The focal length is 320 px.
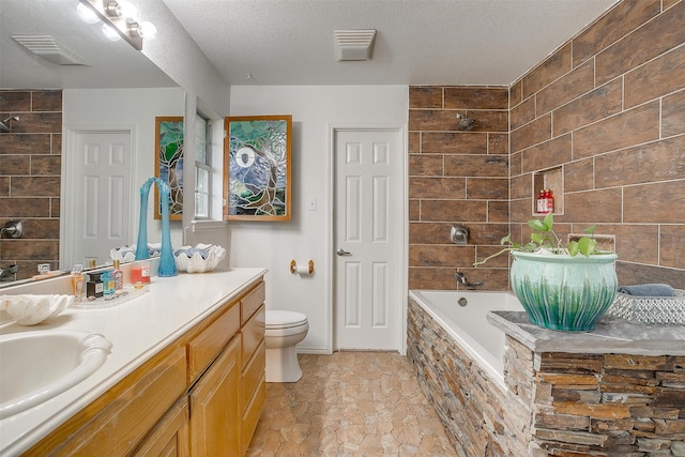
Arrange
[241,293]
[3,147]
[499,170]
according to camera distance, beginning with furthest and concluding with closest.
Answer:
[499,170] > [241,293] > [3,147]

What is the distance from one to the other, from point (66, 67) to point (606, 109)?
254cm

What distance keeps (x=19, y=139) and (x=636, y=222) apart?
2562 mm

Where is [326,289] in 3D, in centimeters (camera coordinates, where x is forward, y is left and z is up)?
(279, 14, -53)

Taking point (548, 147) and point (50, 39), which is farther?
point (548, 147)

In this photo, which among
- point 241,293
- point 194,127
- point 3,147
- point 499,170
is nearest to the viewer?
point 3,147

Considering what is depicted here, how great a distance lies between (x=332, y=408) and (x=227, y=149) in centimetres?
207

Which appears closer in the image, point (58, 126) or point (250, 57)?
point (58, 126)

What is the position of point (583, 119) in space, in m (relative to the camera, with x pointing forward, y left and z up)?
(1.95, -1.48, 0.67)

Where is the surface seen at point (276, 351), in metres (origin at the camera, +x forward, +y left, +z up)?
(2.28, 0.47, -0.88)

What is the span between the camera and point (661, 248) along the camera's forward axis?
4.93 feet

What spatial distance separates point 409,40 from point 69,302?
226 cm

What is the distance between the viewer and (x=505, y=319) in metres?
1.02

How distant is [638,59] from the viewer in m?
1.60

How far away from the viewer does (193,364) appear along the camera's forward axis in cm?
94

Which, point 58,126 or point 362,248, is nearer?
point 58,126

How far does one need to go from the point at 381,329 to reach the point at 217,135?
2.18m

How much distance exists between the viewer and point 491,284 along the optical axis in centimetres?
277

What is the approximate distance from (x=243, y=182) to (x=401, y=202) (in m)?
1.36

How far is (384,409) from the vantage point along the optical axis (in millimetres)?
1963

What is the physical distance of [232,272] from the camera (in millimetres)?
1814

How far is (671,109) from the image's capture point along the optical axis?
1.44 meters

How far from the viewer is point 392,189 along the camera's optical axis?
9.38 ft
